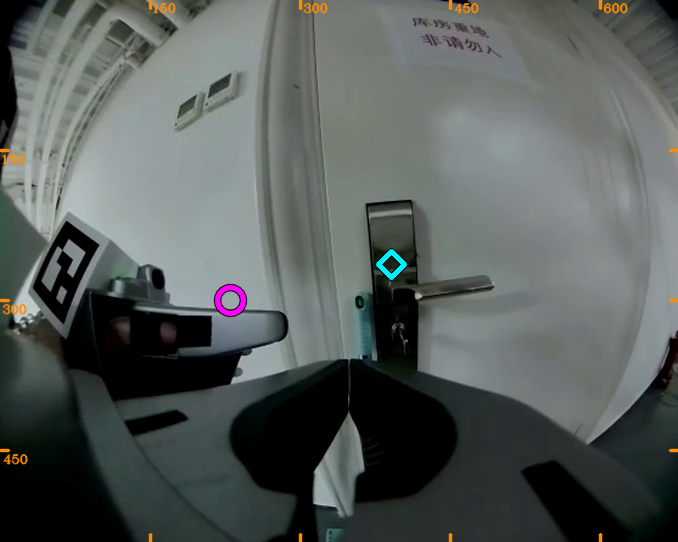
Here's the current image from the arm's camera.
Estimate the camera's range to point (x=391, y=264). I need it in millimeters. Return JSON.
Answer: {"value_mm": 269}
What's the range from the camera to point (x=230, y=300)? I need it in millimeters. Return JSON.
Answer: {"value_mm": 356}
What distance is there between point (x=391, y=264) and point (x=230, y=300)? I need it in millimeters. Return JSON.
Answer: {"value_mm": 324}
